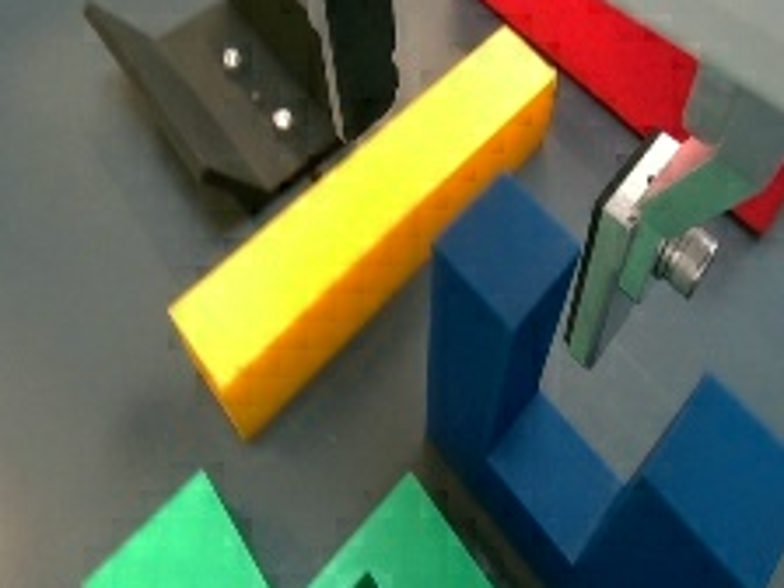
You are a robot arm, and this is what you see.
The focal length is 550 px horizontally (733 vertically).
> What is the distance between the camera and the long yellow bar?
21.6 cm
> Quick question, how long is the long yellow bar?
19.4 cm
